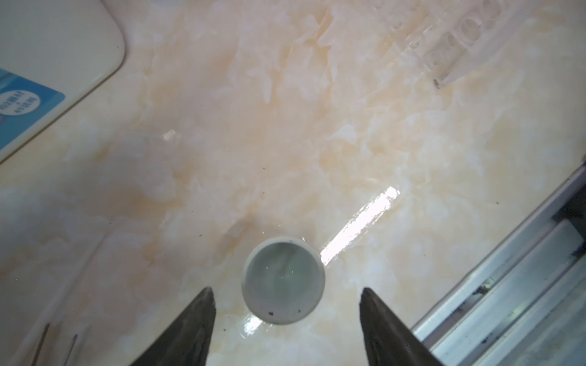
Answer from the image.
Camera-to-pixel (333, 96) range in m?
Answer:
0.152
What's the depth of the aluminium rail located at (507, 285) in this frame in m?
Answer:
0.154
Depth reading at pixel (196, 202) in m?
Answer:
0.146
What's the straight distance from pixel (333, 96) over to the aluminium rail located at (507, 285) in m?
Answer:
0.186
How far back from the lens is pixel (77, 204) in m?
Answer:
0.143
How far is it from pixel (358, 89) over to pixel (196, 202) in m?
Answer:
0.141
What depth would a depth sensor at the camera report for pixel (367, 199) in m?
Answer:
0.151
